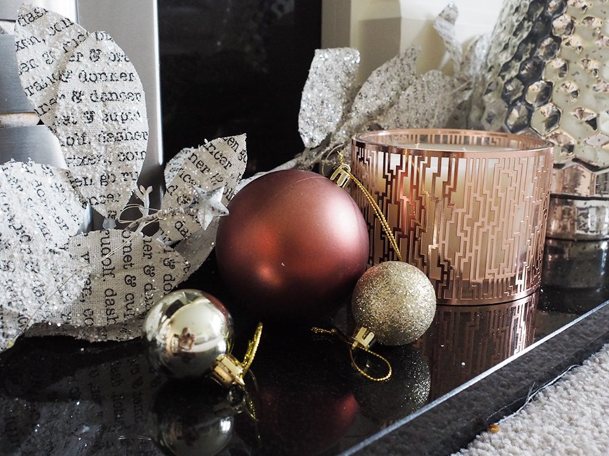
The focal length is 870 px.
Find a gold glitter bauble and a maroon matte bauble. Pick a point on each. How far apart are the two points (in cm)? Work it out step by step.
Gold glitter bauble: at (394, 302), depth ≈ 42.0 cm
Maroon matte bauble: at (292, 245), depth ≈ 42.3 cm
Offset in the image plane ≈ 5.6 cm
Depth offset = 42.3 - 42.0 = 0.3 cm
Straight-line distance = sqrt(offset in the image plane^2 + depth offset^2) = sqrt(5.6^2 + 0.3^2) = 5.6 cm
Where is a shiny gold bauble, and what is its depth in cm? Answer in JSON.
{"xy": [187, 333], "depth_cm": 38.2}
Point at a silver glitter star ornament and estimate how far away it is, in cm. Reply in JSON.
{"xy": [209, 205], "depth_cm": 42.9}
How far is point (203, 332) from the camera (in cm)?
38.4
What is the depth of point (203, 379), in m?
0.402
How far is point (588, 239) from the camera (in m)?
0.606
